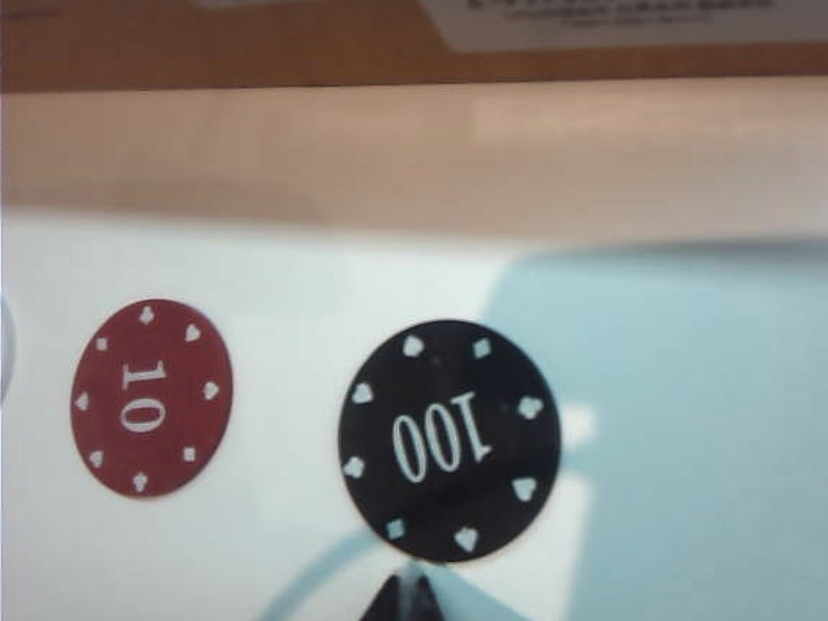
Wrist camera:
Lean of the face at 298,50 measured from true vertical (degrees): 3 deg
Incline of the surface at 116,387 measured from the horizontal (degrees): 1 deg
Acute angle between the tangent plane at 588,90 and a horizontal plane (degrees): 0 deg
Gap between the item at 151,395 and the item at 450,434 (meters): 0.024 m
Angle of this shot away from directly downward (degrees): 26 deg
